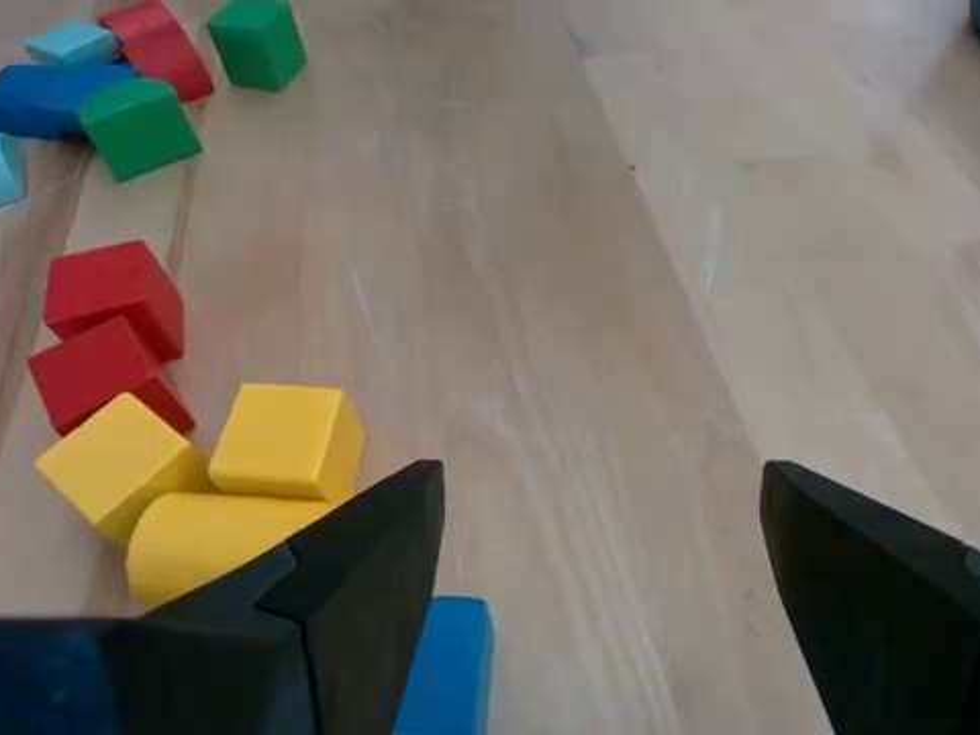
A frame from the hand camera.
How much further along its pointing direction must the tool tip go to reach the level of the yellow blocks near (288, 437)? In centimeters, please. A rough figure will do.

6cm

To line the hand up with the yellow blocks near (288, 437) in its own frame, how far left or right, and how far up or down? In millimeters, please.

left by 79mm / down by 24mm

